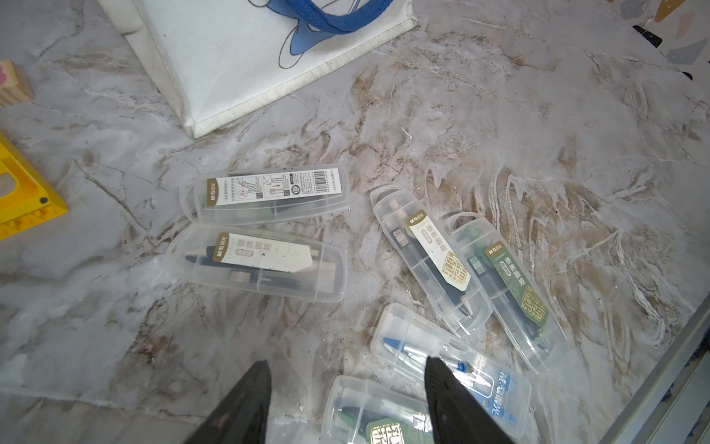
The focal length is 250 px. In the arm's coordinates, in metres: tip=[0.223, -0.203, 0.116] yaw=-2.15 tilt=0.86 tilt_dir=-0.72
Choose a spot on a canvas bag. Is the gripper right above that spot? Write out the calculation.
Canvas bag: pixel (225, 54)
Going straight down, the gripper lands at: (329, 354)
Error right in the image: about -0.098 m
Error up in the image: about 0.218 m
Image right, in the arm's axes = (cos(yaw), sin(yaw)) = (cos(-2.15), sin(-2.15)) = (-0.547, -0.837)
Image up, in the arm's axes = (-sin(yaw), cos(yaw)) = (0.837, -0.547)
Move = error right * image right + error up * image up = -0.098 * (-0.547, -0.837) + 0.218 * (0.837, -0.547) = (0.236, -0.037) m
Target = tip + move = (0.223, -0.203) + (0.236, -0.037) = (0.459, -0.240) m
Length of the move = sqrt(0.236^2 + (-0.037)^2) = 0.239 m
Lined up (within 0.02 m)? 0.239 >= 0.02, so no
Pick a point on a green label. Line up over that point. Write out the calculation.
Green label: pixel (526, 296)
Going straight down, the gripper lands at: (329, 354)
Error right in the image: about 0.166 m
Error up in the image: about 0.042 m
Image right, in the arm's axes = (cos(yaw), sin(yaw)) = (cos(-2.15), sin(-2.15)) = (-0.547, -0.837)
Image up, in the arm's axes = (-sin(yaw), cos(yaw)) = (0.837, -0.547)
Move = error right * image right + error up * image up = 0.166 * (-0.547, -0.837) + 0.042 * (0.837, -0.547) = (-0.056, -0.162) m
Target = tip + move = (0.223, -0.203) + (-0.056, -0.162) = (0.167, -0.365) m
Length of the move = sqrt((-0.056)^2 + (-0.162)^2) = 0.171 m
Already lined up (within 0.02 m)? 0.171 >= 0.02, so no
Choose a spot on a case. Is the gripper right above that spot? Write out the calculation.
Case: pixel (408, 338)
Going straight down, the gripper lands at: (329, 354)
Error right in the image: about 0.059 m
Error up in the image: about 0.011 m
Image right, in the arm's axes = (cos(yaw), sin(yaw)) = (cos(-2.15), sin(-2.15)) = (-0.547, -0.837)
Image up, in the arm's axes = (-sin(yaw), cos(yaw)) = (0.837, -0.547)
Move = error right * image right + error up * image up = 0.059 * (-0.547, -0.837) + 0.011 * (0.837, -0.547) = (-0.023, -0.055) m
Target = tip + move = (0.223, -0.203) + (-0.023, -0.055) = (0.200, -0.258) m
Length of the move = sqrt((-0.023)^2 + (-0.055)^2) = 0.060 m
Lined up (within 0.02 m)? 0.060 >= 0.02, so no
